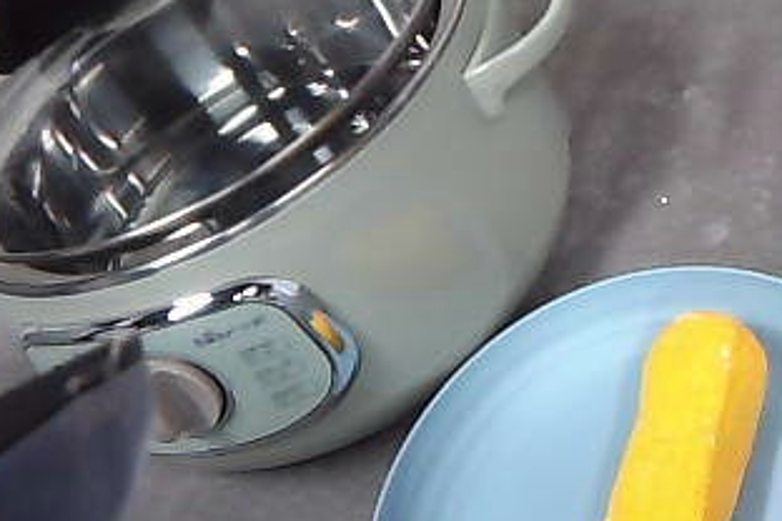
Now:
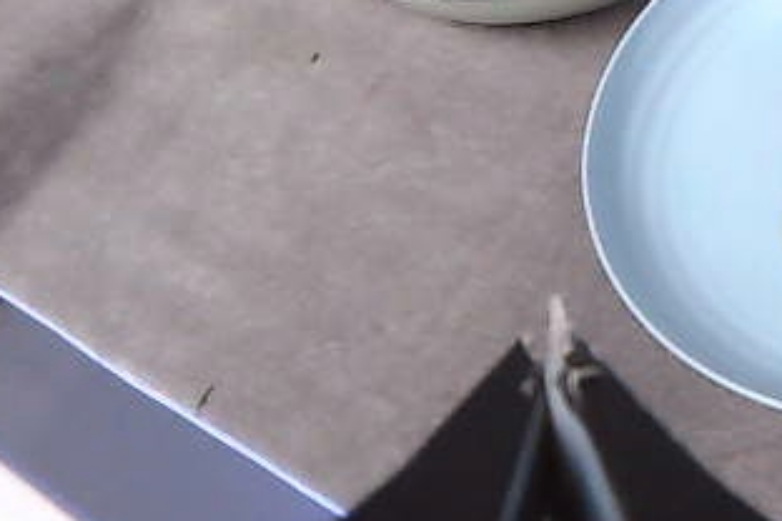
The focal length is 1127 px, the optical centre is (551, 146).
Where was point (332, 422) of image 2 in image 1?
out of view
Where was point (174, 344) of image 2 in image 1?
out of view
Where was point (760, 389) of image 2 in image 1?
out of view
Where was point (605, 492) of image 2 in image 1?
on the gripper
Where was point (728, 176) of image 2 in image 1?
out of view
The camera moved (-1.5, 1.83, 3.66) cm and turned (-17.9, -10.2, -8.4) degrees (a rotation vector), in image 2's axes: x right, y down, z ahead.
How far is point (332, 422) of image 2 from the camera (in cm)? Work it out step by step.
Match in image 1: out of view, so can't triangulate
Depth ~ 38.8 cm
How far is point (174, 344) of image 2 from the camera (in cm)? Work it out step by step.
Match in image 1: out of view, so can't triangulate
Depth ~ 43.6 cm
